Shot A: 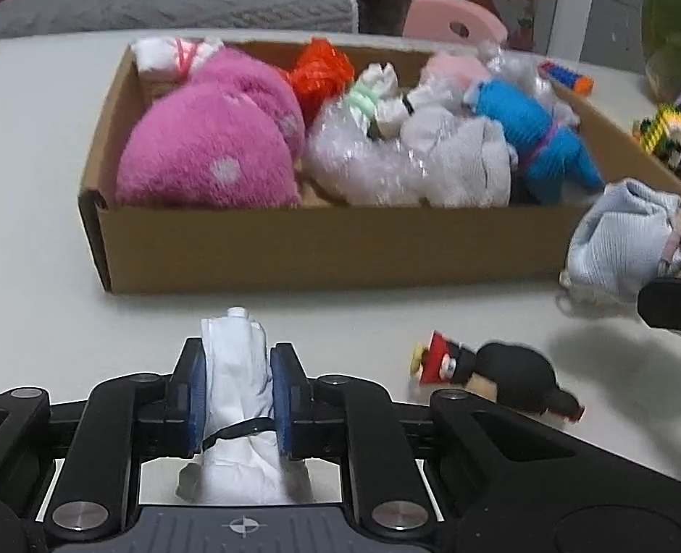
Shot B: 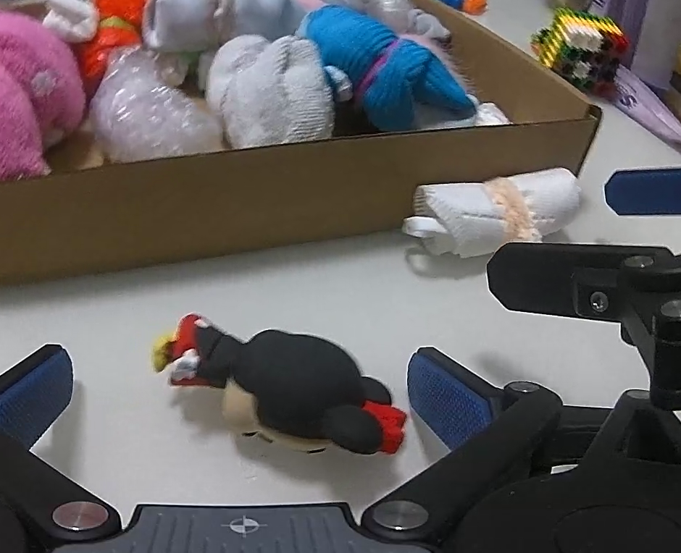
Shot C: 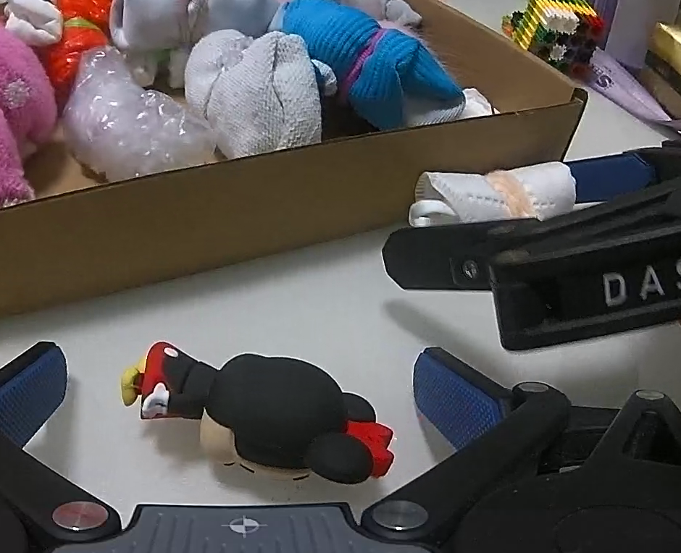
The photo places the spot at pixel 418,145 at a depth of eighteen centimetres.
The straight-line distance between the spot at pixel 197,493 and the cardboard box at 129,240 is eight centimetres.
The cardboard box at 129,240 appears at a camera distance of sixteen centimetres.
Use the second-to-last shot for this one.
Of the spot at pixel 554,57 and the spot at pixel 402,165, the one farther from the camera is the spot at pixel 554,57.
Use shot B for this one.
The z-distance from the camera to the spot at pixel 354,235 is twenty-one centimetres.
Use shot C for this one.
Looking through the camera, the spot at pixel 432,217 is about nineteen centimetres away.
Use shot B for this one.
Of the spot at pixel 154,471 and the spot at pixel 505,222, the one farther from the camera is the spot at pixel 505,222.
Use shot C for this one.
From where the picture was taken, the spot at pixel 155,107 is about eighteen centimetres away.
